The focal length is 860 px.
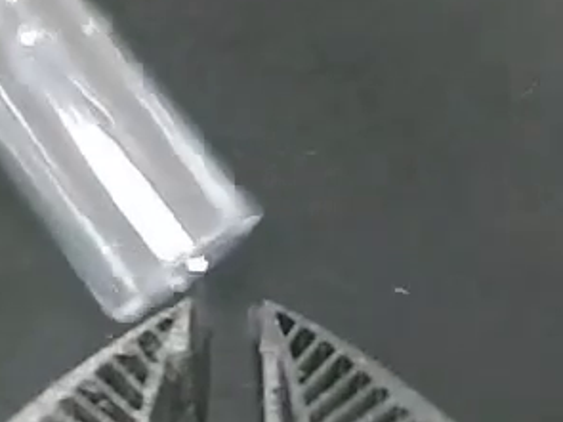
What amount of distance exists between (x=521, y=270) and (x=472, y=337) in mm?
27

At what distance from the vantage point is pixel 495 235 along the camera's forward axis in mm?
250

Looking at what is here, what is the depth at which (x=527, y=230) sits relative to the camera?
25.4 centimetres

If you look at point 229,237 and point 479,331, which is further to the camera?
point 479,331

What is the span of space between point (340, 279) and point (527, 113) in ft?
0.284

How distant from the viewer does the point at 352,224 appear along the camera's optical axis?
0.237 m

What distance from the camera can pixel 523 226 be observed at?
0.254 m

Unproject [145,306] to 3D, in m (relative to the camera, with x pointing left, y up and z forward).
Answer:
(0.031, -0.022, 0.200)

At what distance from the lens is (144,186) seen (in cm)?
19.9

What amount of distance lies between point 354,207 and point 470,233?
3.6 centimetres

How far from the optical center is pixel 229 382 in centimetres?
21.5

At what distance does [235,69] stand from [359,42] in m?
0.041

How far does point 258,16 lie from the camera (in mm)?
250

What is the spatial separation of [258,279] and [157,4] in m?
0.083

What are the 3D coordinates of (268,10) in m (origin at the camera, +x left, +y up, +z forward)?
(0.004, 0.059, 0.252)

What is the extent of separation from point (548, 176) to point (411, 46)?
5.7 centimetres

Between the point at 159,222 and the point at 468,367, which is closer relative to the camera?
the point at 159,222

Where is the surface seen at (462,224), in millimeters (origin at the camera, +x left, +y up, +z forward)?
(-52, -4, 247)

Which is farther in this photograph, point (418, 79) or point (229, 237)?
point (418, 79)

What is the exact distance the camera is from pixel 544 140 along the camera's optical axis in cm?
26.7

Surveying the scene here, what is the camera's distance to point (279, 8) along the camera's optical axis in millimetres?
254
